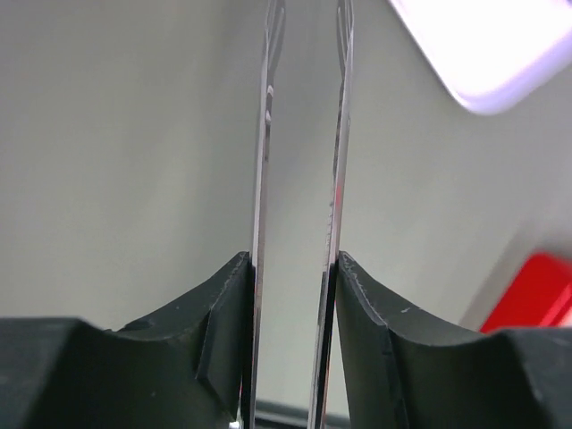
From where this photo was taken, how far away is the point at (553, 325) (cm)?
Close to 30.6 centimeters.
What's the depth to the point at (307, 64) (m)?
That's 0.268 meters.
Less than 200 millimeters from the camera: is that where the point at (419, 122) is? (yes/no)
No
